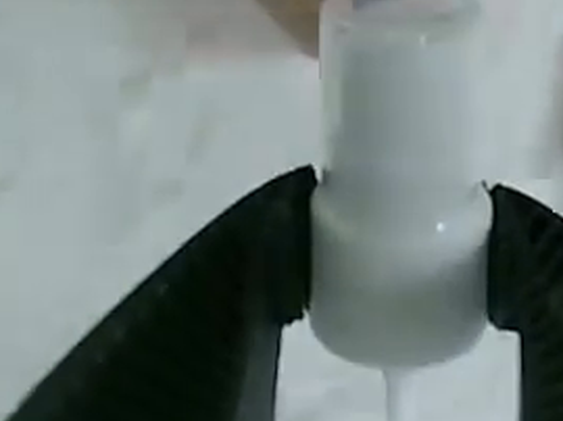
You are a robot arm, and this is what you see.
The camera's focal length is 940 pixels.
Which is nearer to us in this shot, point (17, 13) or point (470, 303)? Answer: point (470, 303)
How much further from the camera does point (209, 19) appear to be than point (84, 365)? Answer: about 0.148 meters
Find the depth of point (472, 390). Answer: about 0.263 meters
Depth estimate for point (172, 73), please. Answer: about 0.251 meters
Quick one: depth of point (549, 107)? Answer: about 0.261 meters
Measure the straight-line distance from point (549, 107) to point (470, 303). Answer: about 0.147 meters
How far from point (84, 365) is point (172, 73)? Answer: about 0.158 meters
